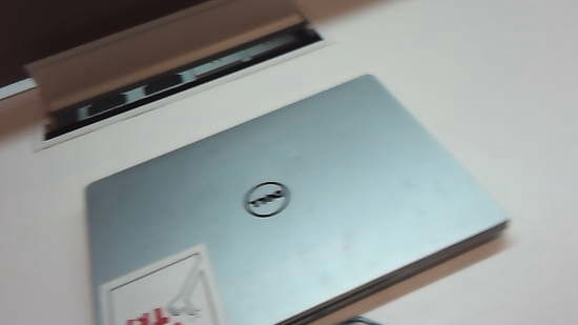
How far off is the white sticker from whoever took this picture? I'd say 14.1 in.
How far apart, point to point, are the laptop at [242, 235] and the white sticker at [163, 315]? approx 3.3 in
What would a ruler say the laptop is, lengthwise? It's about 12.3 in long.
